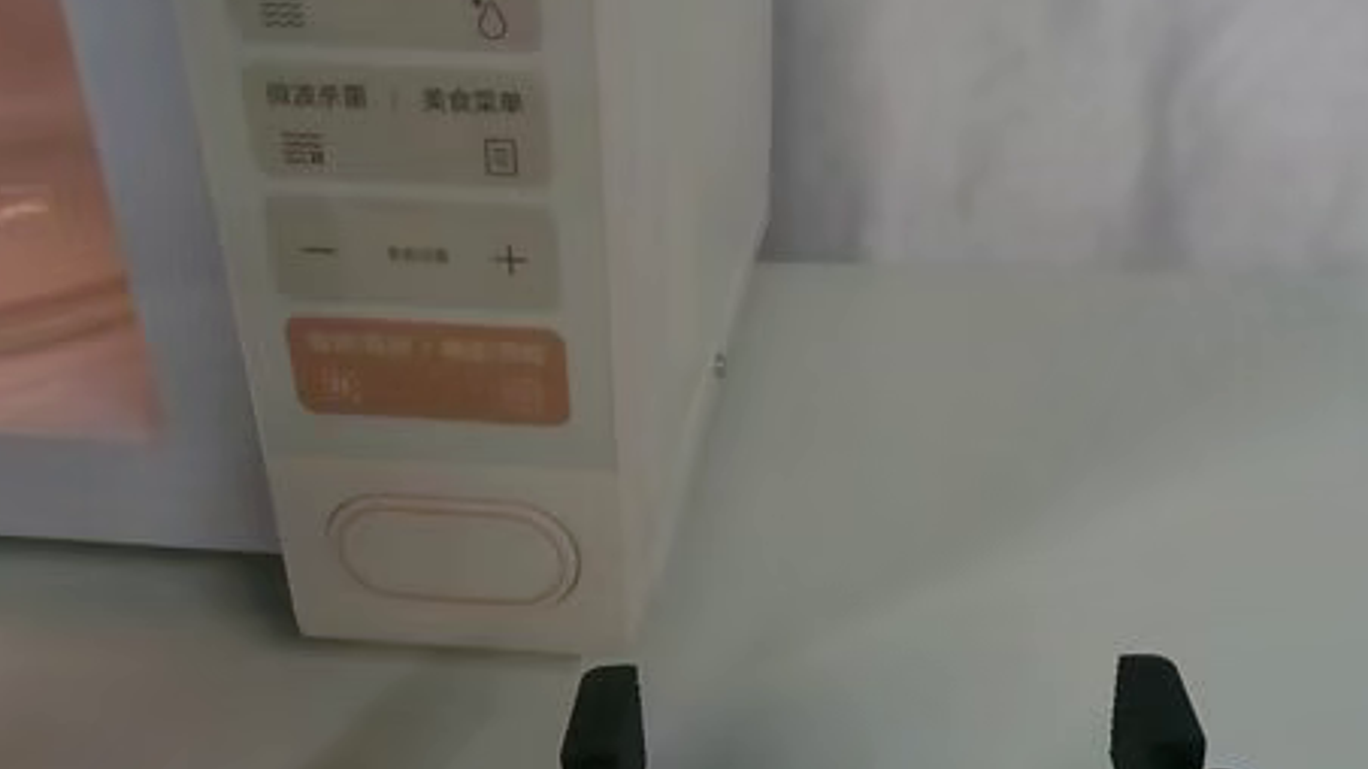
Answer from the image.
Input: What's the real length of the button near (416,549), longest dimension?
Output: 56 millimeters
